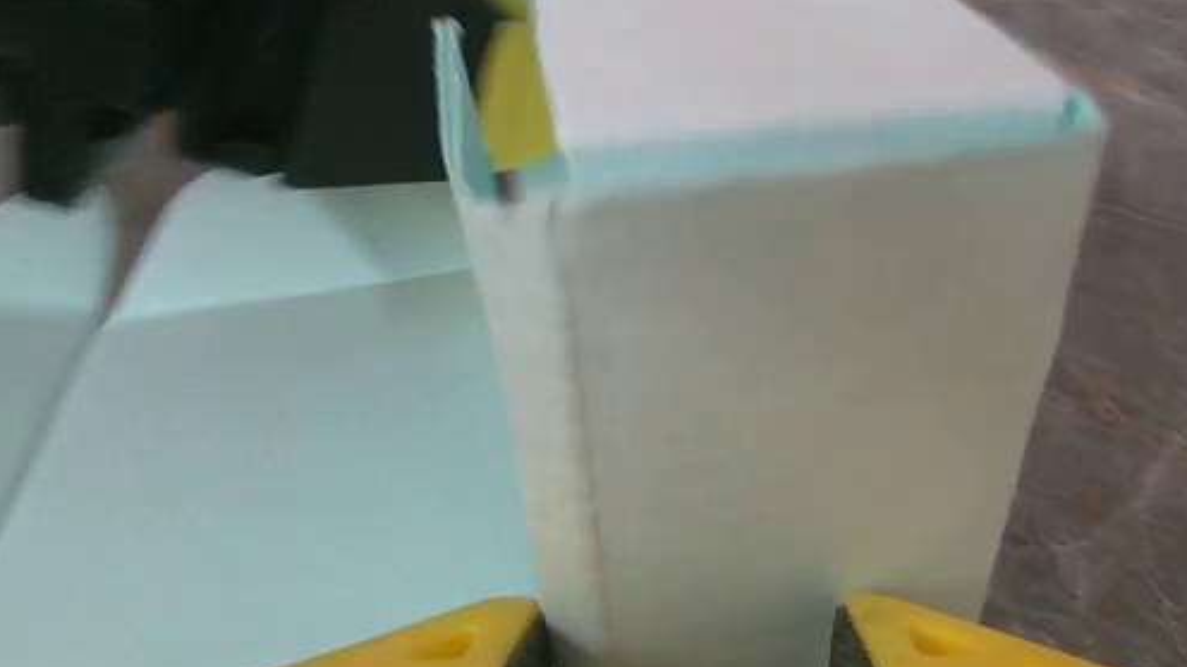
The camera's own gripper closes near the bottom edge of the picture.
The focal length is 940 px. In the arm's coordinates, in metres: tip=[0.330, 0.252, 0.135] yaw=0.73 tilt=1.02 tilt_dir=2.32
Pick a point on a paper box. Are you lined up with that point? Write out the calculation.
Paper box: at (776, 323)
Going straight down, the gripper lands at: (693, 640)
Gap right in the picture ~ 0.008 m
Gap up in the picture ~ 0.016 m
Picture right, in the arm's axes = (cos(yaw), sin(yaw)) = (cos(0.73), sin(0.73)) = (0.745, 0.667)
Picture up, in the arm's axes = (-sin(yaw), cos(yaw)) = (-0.667, 0.745)
Move = gap right * picture right + gap up * picture up = 0.008 * (0.745, 0.667) + 0.016 * (-0.667, 0.745) = (-0.005, 0.017) m
Target = tip + move = (0.330, 0.252) + (-0.005, 0.017) = (0.325, 0.269) m
Length of the move = sqrt((-0.005)**2 + 0.017**2) = 0.018 m
Lined up (within 0.02 m)? 0.018 < 0.02, so yes
